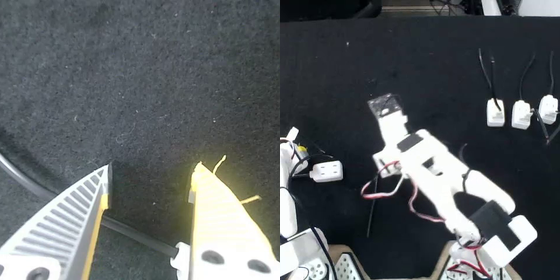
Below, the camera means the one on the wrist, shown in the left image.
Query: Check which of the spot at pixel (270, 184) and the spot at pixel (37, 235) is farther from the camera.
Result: The spot at pixel (270, 184).
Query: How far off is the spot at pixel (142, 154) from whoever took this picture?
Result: ~12.9 cm.
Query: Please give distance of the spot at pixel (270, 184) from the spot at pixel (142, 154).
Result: ~6.6 cm.
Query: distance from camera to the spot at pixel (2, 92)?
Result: ~12.2 cm.
